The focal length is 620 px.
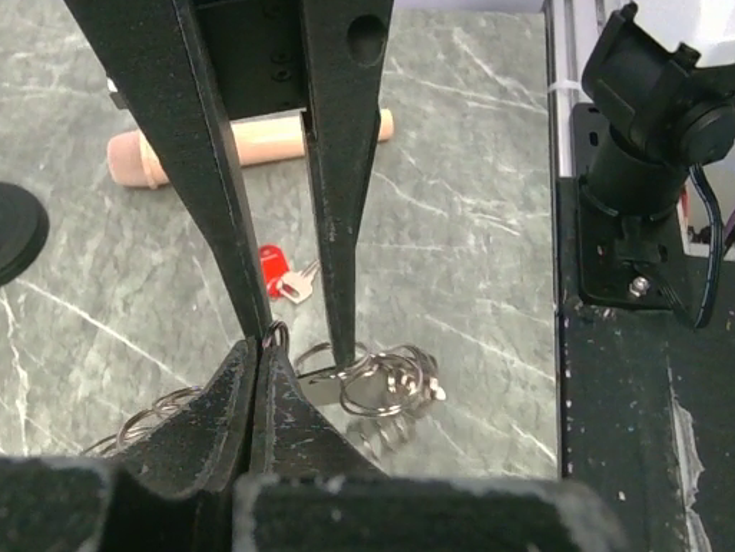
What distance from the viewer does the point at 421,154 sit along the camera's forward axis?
530mm

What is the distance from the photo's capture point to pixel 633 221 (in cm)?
46.9

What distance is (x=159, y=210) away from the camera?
49.2 cm

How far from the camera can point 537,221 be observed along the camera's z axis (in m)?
0.489

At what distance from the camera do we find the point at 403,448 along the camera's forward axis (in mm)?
385

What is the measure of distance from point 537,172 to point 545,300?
0.123 metres

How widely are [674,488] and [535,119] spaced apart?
1.033 ft

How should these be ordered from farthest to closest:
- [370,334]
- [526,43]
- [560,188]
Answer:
[526,43]
[560,188]
[370,334]

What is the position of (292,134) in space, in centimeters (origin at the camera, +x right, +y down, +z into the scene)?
(-6.2, -11.6, 50.6)

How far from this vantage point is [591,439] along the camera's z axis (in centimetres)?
39.0

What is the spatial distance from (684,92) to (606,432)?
0.200 metres

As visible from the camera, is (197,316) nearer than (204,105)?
No

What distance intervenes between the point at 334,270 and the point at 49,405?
33.4 centimetres

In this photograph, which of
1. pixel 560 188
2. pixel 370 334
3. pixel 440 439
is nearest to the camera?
pixel 440 439

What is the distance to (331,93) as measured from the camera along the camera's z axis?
12.5 centimetres

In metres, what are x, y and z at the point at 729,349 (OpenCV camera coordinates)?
(0.230, 0.047, 0.425)

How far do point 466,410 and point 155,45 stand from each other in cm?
33.1

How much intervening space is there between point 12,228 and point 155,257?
11.9cm

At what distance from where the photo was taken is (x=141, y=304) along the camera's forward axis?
439mm

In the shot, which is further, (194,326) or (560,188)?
(560,188)

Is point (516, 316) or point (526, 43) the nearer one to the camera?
point (516, 316)

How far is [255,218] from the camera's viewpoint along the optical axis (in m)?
0.488

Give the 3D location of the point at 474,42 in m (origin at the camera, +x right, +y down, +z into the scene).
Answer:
(0.102, -0.226, 0.618)
